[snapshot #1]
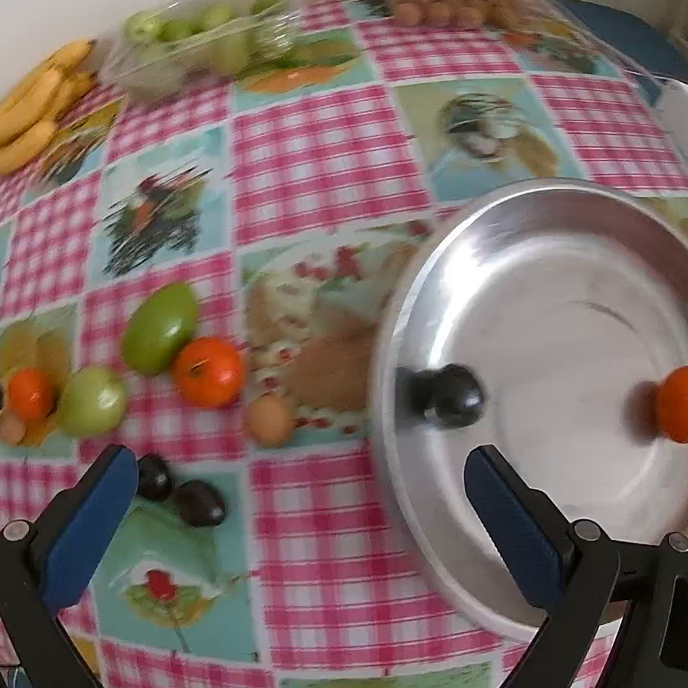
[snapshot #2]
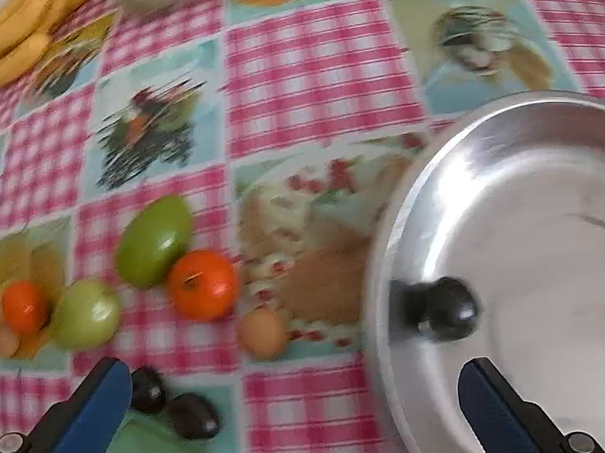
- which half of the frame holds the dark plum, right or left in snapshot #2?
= right
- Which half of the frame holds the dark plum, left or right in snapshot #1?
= right
